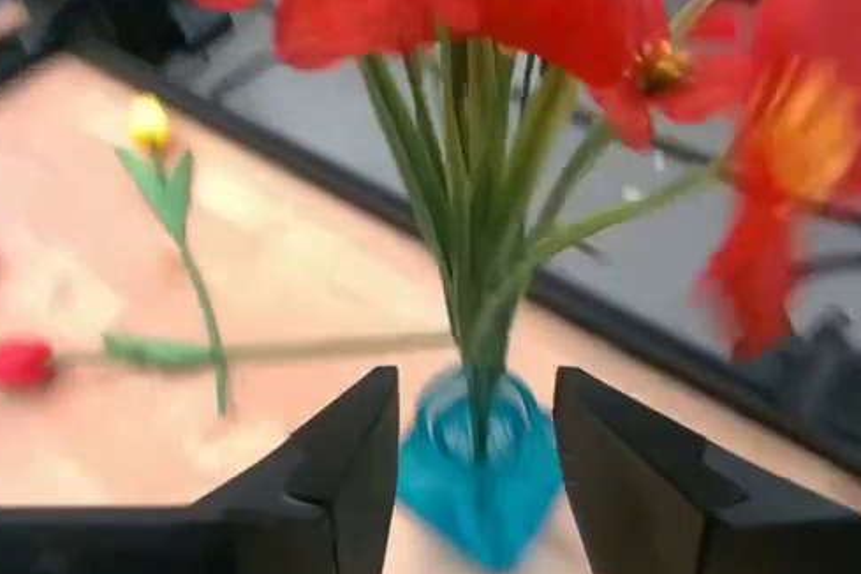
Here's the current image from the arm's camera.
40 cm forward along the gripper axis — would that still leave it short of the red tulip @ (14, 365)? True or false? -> false
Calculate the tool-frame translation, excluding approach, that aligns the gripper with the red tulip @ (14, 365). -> left: 11.0 in, down: 4.6 in
